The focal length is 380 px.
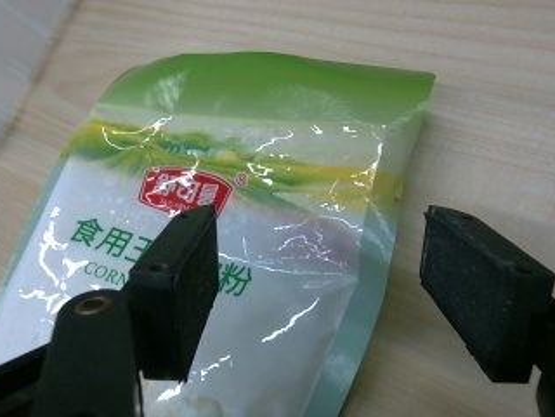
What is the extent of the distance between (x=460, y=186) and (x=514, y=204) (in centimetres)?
1.8

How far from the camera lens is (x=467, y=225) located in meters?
0.084

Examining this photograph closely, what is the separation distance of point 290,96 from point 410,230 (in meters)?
0.065

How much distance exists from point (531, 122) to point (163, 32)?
0.175m

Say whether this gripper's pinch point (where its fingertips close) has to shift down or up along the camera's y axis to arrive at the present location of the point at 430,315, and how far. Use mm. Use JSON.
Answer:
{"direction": "down", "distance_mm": 30}

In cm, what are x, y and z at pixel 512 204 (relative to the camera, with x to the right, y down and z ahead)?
(8.0, -0.2, 12.6)

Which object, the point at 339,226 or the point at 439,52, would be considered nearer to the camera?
the point at 339,226

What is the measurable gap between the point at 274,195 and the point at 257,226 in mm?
12

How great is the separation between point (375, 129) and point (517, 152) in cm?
5.2

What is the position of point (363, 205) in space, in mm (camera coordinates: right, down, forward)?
(27, -1, 119)

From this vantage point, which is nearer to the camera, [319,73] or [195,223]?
[195,223]

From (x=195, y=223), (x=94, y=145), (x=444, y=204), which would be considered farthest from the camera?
(x=94, y=145)

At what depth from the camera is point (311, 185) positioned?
0.415 feet

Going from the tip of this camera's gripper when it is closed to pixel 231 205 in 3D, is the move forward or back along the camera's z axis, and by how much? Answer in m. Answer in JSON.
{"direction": "forward", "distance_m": 0.024}

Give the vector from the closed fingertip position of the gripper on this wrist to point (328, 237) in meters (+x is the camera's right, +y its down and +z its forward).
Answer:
(0.005, 0.003, 0.008)

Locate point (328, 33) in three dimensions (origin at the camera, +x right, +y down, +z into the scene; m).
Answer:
(0.023, -0.077, 0.165)

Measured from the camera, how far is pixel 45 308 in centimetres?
12.9

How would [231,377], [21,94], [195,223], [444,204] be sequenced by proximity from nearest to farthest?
1. [195,223]
2. [231,377]
3. [444,204]
4. [21,94]

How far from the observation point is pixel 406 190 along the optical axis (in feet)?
0.453

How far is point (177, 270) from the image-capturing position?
0.221 feet

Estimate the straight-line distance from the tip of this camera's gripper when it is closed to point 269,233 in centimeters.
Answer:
2.1

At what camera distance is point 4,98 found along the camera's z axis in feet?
0.683

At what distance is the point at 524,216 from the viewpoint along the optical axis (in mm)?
124

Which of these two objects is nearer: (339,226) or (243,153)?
(339,226)

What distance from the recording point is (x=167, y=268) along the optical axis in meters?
0.067

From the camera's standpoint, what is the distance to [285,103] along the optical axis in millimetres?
139

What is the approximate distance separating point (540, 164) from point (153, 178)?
140mm
